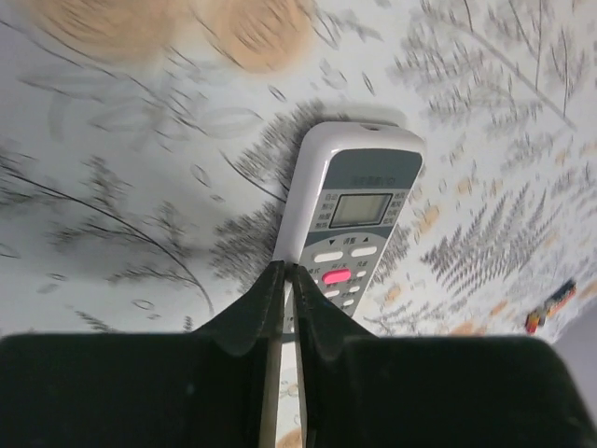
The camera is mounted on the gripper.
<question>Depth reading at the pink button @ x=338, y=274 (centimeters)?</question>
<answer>Roughly 16.8 cm from the viewpoint.</answer>
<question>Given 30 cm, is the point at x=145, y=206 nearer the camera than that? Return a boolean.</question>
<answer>True</answer>
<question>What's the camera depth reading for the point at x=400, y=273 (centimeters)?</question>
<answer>That's 22.5 cm.</answer>
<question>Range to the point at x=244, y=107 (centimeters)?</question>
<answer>The depth is 11.7 cm.</answer>
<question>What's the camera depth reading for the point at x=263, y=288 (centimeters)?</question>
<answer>11.2 cm.</answer>
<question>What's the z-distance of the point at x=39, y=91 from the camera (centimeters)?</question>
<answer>It's 9.0 cm away.</answer>
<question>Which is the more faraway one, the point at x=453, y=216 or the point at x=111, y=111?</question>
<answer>The point at x=453, y=216 sits farther back.</answer>
